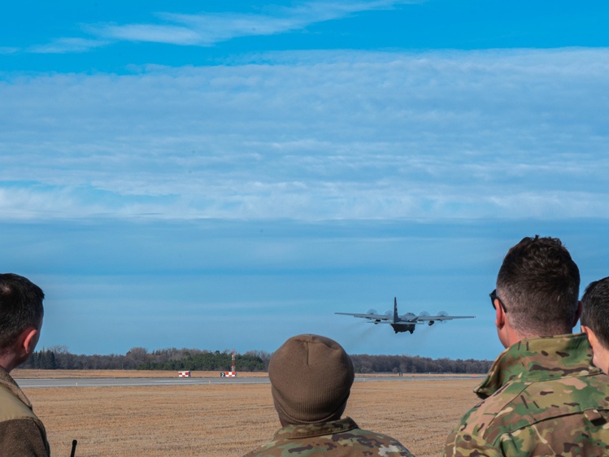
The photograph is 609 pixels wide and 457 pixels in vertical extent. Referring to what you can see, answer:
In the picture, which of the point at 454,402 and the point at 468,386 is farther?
the point at 468,386

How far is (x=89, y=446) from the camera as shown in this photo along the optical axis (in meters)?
20.2

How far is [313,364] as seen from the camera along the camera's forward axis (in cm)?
329

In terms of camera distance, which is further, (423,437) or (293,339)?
(423,437)

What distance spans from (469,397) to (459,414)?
13251mm

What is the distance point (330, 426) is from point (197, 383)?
54911 mm

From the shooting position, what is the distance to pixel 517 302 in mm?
3286

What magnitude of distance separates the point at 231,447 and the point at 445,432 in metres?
6.79

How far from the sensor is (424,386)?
189 ft

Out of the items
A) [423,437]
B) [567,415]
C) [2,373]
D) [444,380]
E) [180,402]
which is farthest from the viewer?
[444,380]

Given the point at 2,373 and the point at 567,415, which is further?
the point at 2,373

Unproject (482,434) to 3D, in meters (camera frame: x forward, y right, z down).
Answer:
(2.97, 0.61, 0.71)

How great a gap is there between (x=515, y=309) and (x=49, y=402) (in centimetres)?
3378

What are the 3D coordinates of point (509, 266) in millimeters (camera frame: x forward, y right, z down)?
(3355, 797, 147)

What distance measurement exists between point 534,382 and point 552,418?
151mm

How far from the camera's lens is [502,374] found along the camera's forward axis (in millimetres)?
3201

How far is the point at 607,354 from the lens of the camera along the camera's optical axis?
4.27 metres

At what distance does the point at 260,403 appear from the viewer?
3626 cm

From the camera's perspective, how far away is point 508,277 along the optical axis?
3.33 m

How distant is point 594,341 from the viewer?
4261 millimetres

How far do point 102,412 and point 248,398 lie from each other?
34.7ft

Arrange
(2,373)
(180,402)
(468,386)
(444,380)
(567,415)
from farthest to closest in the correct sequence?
(444,380) → (468,386) → (180,402) → (2,373) → (567,415)

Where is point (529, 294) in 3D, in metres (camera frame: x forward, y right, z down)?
(3.26, 0.85, 0.25)
